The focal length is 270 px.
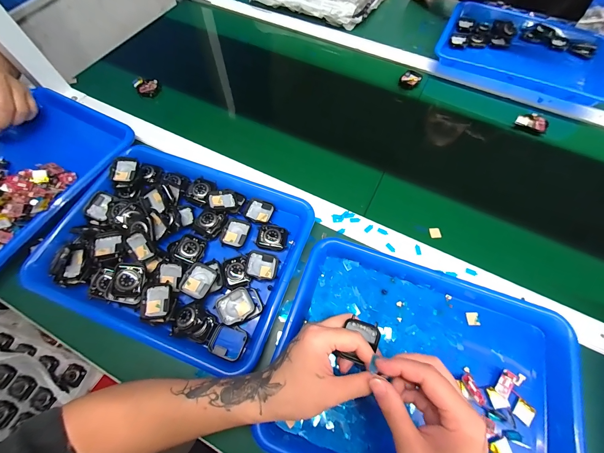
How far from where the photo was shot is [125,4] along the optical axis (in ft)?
3.51

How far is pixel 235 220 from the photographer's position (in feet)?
1.30

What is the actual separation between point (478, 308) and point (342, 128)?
1064 millimetres

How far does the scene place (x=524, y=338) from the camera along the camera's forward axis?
1.100 ft

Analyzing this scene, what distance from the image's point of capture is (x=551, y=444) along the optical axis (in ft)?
0.95

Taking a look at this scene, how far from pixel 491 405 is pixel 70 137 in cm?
75.2

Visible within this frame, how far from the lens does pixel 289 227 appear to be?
1.316ft

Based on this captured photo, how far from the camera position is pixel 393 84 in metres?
0.56

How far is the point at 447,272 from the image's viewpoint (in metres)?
0.38

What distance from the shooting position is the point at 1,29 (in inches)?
15.91

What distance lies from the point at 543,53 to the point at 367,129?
0.70 m

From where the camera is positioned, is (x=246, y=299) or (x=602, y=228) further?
(x=602, y=228)

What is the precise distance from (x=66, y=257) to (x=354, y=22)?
2.374ft

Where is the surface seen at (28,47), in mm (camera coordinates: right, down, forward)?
(-454, -297, 441)

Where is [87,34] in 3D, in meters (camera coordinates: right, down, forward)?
(-0.788, -0.706, 0.975)

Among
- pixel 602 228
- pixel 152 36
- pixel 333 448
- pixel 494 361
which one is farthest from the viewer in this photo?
pixel 602 228

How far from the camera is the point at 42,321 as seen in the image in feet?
1.44

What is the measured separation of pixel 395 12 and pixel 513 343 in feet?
2.46

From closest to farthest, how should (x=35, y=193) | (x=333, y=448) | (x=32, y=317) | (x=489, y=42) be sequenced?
(x=333, y=448), (x=35, y=193), (x=32, y=317), (x=489, y=42)

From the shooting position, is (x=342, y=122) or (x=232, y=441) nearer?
(x=232, y=441)

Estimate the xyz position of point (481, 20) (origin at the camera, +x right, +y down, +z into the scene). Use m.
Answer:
(0.411, -0.471, 0.608)

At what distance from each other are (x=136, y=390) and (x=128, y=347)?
1.052 feet

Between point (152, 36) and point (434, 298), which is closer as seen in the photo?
point (434, 298)
